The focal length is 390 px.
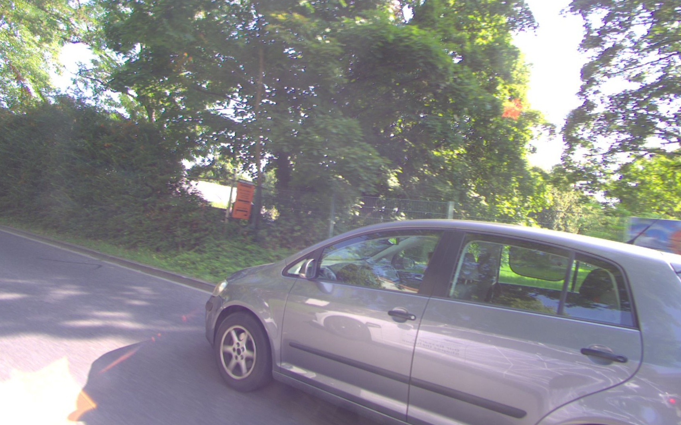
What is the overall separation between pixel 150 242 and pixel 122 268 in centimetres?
121

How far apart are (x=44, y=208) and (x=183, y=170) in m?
4.27

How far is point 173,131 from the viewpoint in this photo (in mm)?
9507

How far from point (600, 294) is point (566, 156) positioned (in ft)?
53.5

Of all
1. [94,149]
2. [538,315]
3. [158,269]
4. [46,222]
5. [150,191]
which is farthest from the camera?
[46,222]

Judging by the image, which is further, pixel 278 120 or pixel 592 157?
pixel 592 157

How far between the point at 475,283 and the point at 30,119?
13708 millimetres

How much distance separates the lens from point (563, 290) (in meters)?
3.33

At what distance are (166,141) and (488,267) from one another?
381 inches

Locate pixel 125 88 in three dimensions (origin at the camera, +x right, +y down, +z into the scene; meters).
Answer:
(-4.83, -2.69, 8.90)

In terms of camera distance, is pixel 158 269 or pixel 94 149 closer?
pixel 158 269

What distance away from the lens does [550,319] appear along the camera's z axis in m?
3.36

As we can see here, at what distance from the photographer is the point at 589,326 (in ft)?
10.6

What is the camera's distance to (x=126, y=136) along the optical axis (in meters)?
10.3

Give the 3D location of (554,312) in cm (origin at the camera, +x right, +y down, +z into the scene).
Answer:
(179, 81, 327)

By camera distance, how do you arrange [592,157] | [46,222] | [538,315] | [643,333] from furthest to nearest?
[592,157] > [46,222] > [538,315] > [643,333]

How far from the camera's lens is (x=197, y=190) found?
31.5 ft

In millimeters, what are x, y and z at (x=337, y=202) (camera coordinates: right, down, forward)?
(-66, -209, 8891)

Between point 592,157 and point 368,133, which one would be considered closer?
point 368,133

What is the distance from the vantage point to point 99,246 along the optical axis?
32.8 ft

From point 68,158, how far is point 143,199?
10.8ft

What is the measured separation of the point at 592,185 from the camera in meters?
14.3

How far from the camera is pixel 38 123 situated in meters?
11.8
